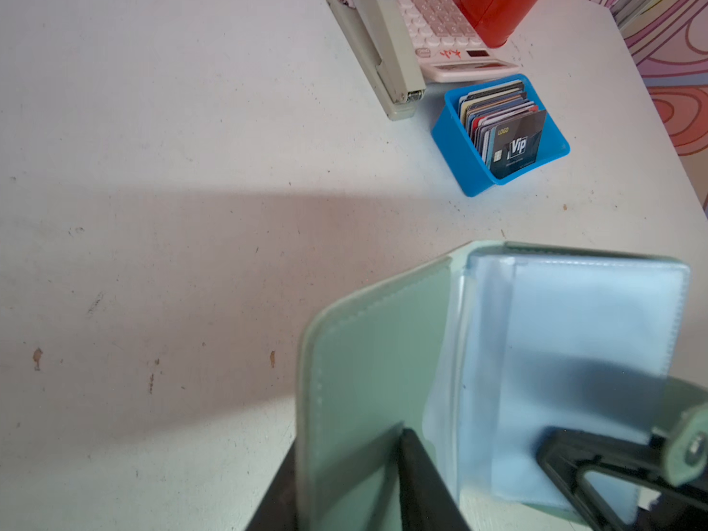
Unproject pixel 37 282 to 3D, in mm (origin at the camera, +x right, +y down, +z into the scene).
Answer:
(-178, 9, 181)

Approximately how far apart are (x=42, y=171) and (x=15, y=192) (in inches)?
0.70

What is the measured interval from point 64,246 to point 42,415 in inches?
3.43

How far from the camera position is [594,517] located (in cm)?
11.9

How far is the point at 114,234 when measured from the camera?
0.201 metres

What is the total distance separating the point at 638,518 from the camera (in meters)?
0.132

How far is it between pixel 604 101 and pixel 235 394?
1.988ft

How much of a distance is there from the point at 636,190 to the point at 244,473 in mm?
550

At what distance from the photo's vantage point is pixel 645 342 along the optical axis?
108 millimetres

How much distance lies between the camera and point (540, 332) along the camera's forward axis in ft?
0.370

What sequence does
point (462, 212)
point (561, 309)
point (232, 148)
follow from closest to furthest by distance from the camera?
point (561, 309) → point (232, 148) → point (462, 212)

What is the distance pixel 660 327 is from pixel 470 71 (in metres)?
0.274

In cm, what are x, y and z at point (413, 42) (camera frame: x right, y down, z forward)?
(5.9, -20.7, 31.9)

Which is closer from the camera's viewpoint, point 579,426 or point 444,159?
point 579,426

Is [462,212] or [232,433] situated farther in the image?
[462,212]

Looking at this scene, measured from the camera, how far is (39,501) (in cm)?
15.6

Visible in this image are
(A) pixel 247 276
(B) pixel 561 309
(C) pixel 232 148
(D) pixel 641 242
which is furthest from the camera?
(D) pixel 641 242

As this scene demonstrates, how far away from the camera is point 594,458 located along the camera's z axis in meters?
0.116

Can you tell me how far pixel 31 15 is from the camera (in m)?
0.223

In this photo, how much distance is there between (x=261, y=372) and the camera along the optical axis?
20.6 cm

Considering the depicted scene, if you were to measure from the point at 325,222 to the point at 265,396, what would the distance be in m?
0.125

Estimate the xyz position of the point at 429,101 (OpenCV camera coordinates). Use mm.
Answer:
(79, -162, 338)

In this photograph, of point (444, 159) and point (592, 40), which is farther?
point (592, 40)
